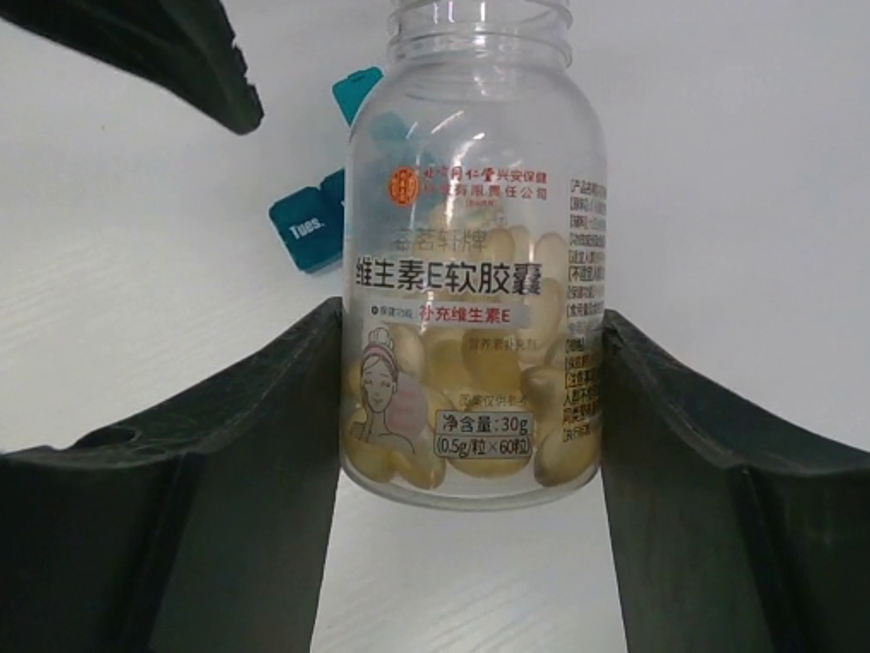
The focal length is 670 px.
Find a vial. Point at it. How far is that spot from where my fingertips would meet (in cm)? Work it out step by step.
Where the fingertips would meet: pixel (471, 322), depth ≈ 14.9 cm
Vial: pixel (475, 182), depth ≈ 10.8 cm
Ahead = object depth - fingertip depth = 10.8 - 14.9 = -4.1 cm
Right of the fingertips ≈ 0.1 cm
Down from the fingertips ≈ -2.7 cm
Total distance = √(ahead² + right² + down²) = √((-4.1)² + 0.1² + (-2.7)²) = 4.9 cm
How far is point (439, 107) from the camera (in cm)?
11.3
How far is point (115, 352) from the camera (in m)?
0.333
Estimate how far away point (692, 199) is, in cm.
38.9
